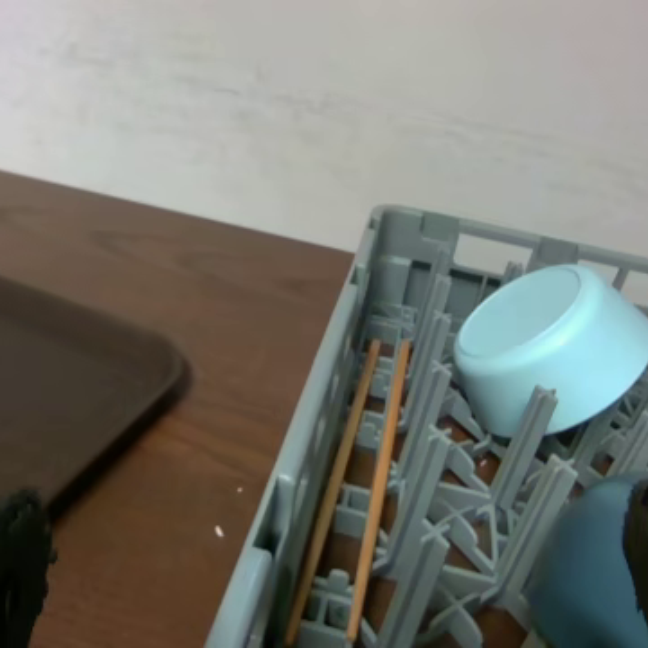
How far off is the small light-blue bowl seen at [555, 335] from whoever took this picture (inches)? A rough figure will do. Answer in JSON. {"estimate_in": 12}
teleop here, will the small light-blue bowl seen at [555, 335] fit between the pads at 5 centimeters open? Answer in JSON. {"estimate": false}
